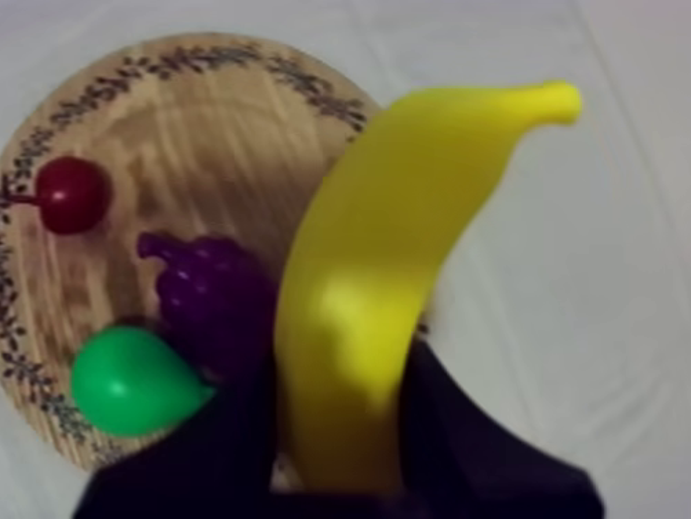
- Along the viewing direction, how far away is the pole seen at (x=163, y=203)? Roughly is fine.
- The camera can't see the pole from here.
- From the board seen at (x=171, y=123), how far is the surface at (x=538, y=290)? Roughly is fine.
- 282 millimetres
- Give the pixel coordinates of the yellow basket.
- I'd need a view that shows the yellow basket, and this one doesn't.
